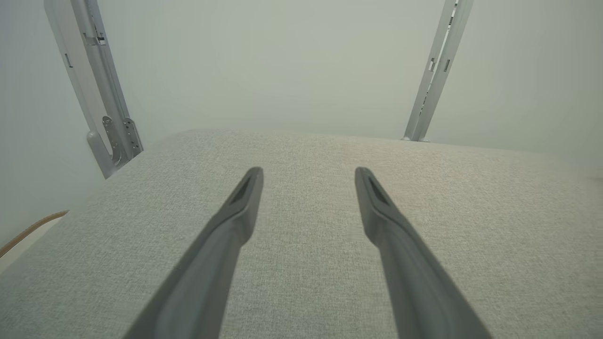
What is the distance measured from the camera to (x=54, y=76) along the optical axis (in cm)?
53.8

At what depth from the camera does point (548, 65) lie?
2.165 ft

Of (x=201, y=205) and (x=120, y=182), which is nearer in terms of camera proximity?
(x=201, y=205)

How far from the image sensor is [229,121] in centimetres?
79.6

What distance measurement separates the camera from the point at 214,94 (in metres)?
0.748

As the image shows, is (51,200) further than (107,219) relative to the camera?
Yes

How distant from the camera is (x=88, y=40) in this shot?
65.4 cm

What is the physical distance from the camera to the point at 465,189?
0.324 meters

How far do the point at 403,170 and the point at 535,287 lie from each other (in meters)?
0.198

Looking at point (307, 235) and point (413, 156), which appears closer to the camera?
point (307, 235)

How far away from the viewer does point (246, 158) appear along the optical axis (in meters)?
0.367

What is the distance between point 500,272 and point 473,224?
0.061m

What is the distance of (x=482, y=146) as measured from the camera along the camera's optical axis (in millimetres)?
811

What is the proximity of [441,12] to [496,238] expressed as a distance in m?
0.635

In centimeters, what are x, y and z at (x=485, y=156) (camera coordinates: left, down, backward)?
(-35.5, -1.1, -43.4)

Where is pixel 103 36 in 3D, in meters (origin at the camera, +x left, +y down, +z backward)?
(0.590, -0.377, -0.656)

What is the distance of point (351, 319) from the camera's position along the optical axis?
18.1 centimetres

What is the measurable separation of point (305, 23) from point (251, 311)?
0.685 m

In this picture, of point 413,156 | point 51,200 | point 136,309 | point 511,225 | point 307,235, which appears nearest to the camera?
point 136,309

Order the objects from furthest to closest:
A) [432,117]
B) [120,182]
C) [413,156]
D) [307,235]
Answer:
[432,117]
[413,156]
[120,182]
[307,235]

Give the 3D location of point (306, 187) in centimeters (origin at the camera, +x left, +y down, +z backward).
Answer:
(-0.7, 3.4, -31.0)

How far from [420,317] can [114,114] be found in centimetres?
100.7

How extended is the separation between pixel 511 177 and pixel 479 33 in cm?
50.3
